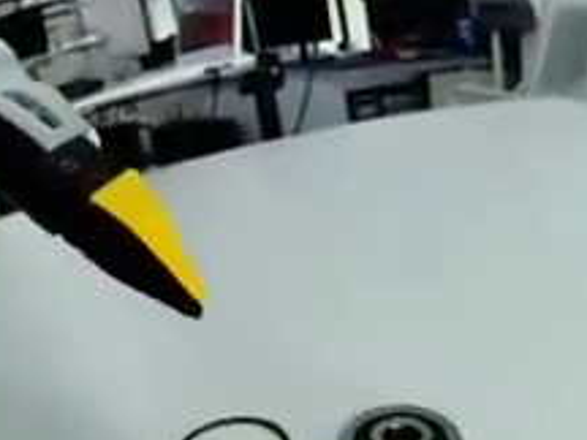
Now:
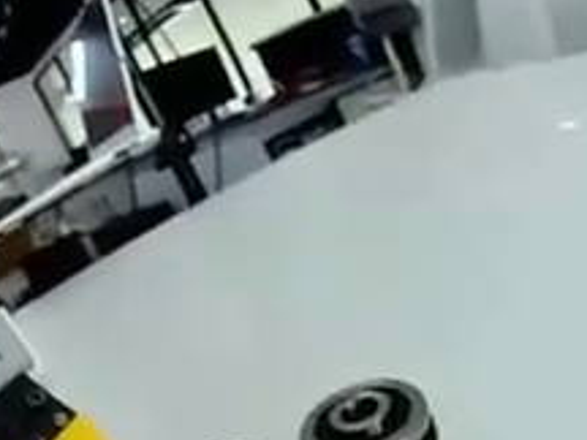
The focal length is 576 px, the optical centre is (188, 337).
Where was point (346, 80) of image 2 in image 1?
[444, 58]
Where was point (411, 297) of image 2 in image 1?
[469, 321]
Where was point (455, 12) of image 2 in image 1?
[571, 33]
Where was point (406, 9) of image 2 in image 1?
[524, 12]
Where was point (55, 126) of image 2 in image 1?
[143, 14]
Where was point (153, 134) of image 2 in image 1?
[248, 60]
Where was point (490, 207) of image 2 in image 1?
[564, 254]
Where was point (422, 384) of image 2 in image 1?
[460, 418]
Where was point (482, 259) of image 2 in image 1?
[545, 307]
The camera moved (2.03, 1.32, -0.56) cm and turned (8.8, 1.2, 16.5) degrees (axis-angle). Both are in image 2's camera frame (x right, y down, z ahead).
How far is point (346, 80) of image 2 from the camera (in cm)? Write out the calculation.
In image 1: (444, 58)
Lens distortion: too large to triangulate
Estimated depth ≈ 198.2 cm
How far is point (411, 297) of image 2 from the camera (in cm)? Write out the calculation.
In image 1: (469, 321)
Lens distortion: too large to triangulate
Estimated depth ≈ 26.6 cm
